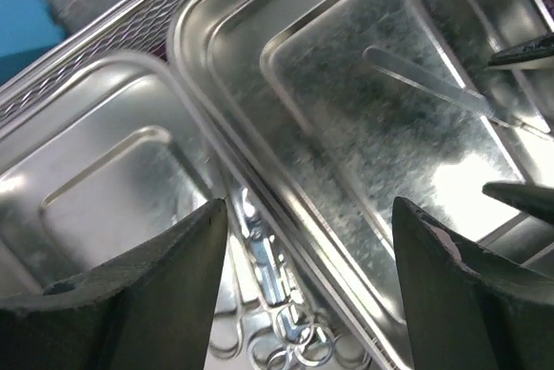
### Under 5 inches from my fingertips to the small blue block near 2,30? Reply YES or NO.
NO.

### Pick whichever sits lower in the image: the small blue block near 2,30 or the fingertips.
The fingertips.

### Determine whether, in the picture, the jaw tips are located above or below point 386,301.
Above.

